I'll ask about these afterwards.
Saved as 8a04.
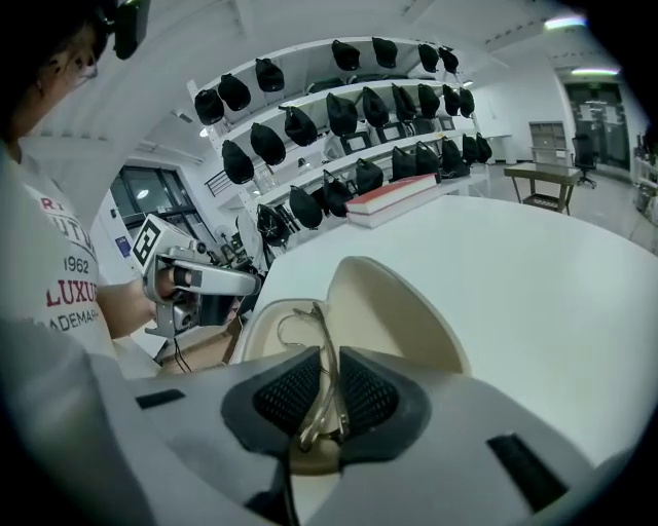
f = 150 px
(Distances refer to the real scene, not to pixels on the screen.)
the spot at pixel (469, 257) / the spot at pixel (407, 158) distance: 0.888 m
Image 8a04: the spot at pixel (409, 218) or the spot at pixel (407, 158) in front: the spot at pixel (409, 218)
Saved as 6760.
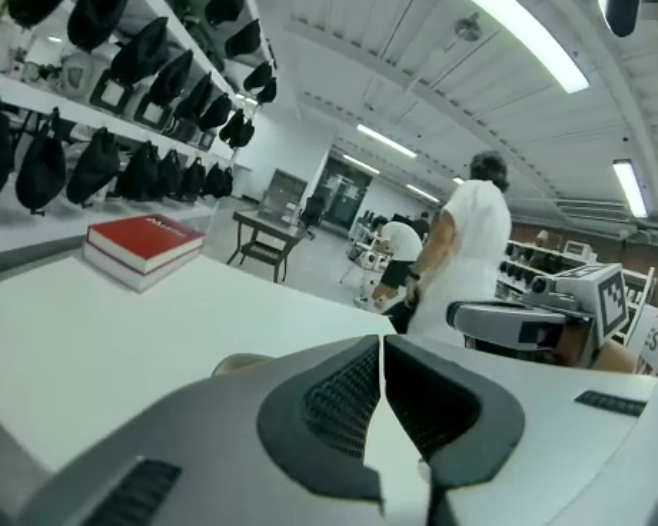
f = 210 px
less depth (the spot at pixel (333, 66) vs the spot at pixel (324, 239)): the spot at pixel (333, 66)
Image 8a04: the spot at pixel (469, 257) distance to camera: 0.168 m
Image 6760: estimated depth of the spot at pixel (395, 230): 2.454 m
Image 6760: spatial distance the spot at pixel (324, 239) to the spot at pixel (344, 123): 2.357 m
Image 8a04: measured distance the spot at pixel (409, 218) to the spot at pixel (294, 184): 0.659 m
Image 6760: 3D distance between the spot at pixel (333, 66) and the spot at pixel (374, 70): 0.880 m
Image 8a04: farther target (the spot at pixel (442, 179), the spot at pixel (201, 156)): the spot at pixel (201, 156)
